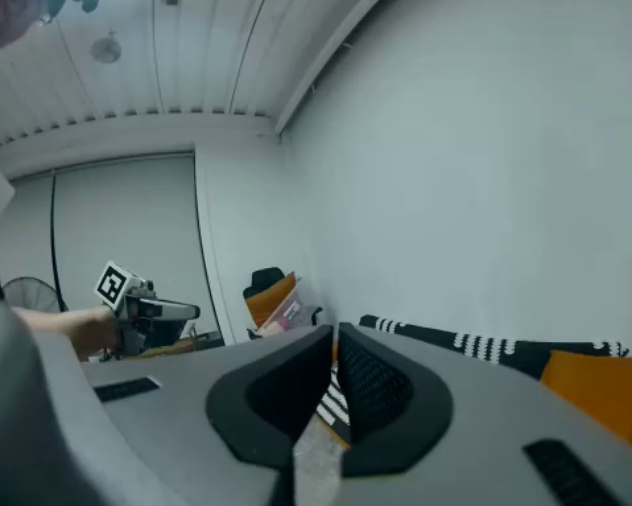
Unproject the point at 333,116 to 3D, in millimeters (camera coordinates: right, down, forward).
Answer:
(125, -1157, 1467)

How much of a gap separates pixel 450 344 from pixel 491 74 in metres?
1.349

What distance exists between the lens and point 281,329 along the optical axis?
1.607m

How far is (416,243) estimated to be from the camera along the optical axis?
105.7cm

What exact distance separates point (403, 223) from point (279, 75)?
1873 millimetres

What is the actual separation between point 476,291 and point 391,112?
112.5 centimetres

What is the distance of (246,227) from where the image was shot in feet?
6.596

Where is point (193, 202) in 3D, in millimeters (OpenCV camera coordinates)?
(-1297, -495, 1909)

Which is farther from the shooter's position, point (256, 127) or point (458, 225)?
point (256, 127)

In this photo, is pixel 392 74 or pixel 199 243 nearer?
pixel 392 74

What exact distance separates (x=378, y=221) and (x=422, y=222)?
1.125ft

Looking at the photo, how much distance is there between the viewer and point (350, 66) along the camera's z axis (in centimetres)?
116.0

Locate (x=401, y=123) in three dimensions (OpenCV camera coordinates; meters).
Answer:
(0.490, -0.750, 0.947)

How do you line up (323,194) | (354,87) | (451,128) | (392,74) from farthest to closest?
(323,194) → (354,87) → (392,74) → (451,128)

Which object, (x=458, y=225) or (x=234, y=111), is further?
(x=234, y=111)

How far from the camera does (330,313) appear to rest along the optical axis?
2.105 m

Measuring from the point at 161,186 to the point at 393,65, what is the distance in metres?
2.341

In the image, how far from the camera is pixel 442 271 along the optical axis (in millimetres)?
939

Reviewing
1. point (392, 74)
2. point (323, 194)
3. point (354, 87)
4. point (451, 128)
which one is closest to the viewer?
point (451, 128)

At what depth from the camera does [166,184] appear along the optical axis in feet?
5.901

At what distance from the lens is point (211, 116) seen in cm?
188.0

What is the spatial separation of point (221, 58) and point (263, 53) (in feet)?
1.232

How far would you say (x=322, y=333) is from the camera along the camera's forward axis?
0.334ft
